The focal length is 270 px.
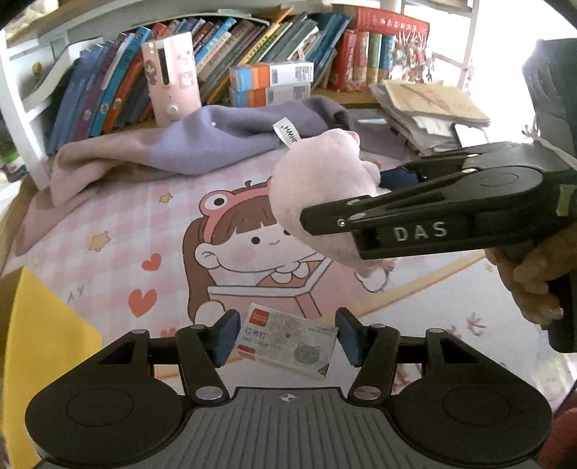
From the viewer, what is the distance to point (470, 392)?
2.01 inches

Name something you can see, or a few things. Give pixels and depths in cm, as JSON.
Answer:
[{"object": "staple box", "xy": [285, 345], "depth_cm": 12.4}]

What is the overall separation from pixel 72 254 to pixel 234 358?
26.5 cm

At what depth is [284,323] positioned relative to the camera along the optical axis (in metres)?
0.13

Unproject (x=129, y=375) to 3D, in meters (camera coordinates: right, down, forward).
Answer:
(-0.046, 0.036, 0.060)

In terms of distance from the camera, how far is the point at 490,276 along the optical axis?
0.851 ft

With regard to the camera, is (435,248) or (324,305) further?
(324,305)

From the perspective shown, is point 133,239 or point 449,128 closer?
point 133,239

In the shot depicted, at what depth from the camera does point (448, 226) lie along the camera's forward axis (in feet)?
0.28

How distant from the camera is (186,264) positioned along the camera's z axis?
0.27 meters

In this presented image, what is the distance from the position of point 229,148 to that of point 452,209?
33.7 cm

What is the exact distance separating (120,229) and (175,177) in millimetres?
114

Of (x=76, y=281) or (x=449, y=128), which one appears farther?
(x=449, y=128)

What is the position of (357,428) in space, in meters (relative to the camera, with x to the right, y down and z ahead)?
(0.015, 0.039, 0.047)

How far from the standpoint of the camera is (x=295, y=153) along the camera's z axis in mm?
173

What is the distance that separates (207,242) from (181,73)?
276mm

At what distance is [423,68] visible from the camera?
0.44m

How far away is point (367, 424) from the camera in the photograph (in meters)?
0.05
